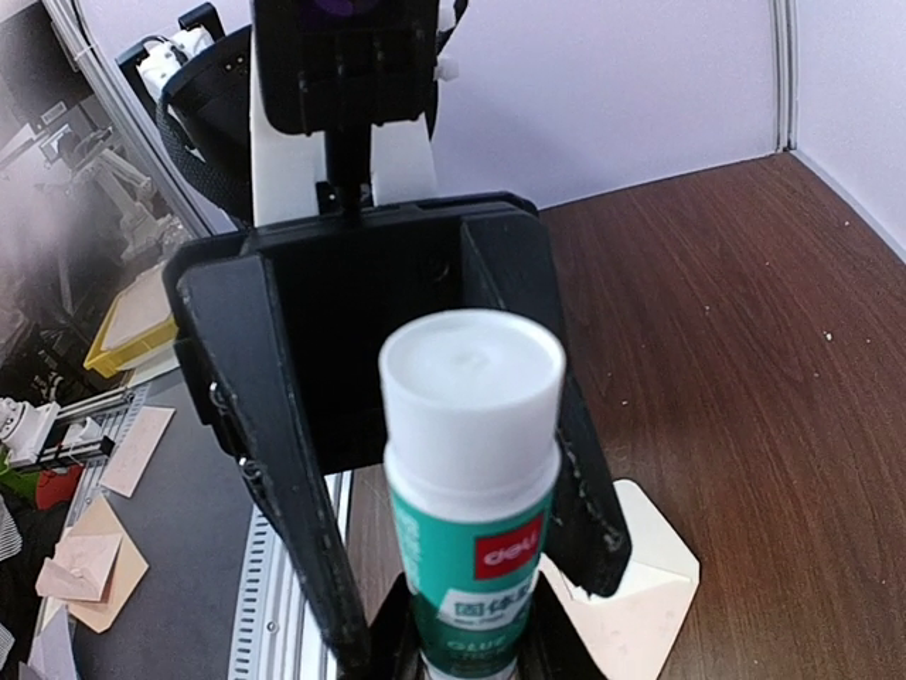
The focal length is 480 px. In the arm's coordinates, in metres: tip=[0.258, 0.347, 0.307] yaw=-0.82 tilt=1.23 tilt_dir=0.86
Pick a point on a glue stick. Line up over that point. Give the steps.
Glue stick: pixel (470, 376)
Going straight down, the gripper lands at: (582, 679)
Offset right in the image: about 0.019 m (measured in the arm's xy plane; from this camera angle, the point appears left of the landing spot)
Offset up in the image: about 0.006 m
Image right, in the arm's axes = (cos(yaw), sin(yaw)) = (cos(-0.82), sin(-0.82)) = (0.682, -0.731)
Image up, in the arm's axes = (-sin(yaw), cos(yaw)) = (0.731, 0.682)
Move = offset right * image right + offset up * image up = 0.019 * (0.682, -0.731) + 0.006 * (0.731, 0.682) = (0.017, -0.010) m
Goal = tip + move = (0.258, 0.347) + (0.017, -0.010) = (0.275, 0.337) m
Distance to move = sqrt(0.017^2 + (-0.010)^2) = 0.01972 m
Lined up to begin with (within 0.02 m)? 0.01972 < 0.02, so yes
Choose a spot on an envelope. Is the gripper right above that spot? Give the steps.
Envelope: pixel (627, 629)
Going straight down, the gripper lands at: (582, 679)
Offset right in the image: about 0.038 m
Offset up in the image: about 0.034 m
Image right, in the arm's axes = (cos(yaw), sin(yaw)) = (cos(-0.82), sin(-0.82)) = (0.682, -0.731)
Image up, in the arm's axes = (-sin(yaw), cos(yaw)) = (0.731, 0.682)
Move = offset right * image right + offset up * image up = 0.038 * (0.682, -0.731) + 0.034 * (0.731, 0.682) = (0.051, -0.005) m
Goal = tip + move = (0.258, 0.347) + (0.051, -0.005) = (0.309, 0.342) m
Distance to move = sqrt(0.051^2 + (-0.005)^2) = 0.051 m
Lined up (within 0.02 m)? 0.051 >= 0.02, so no
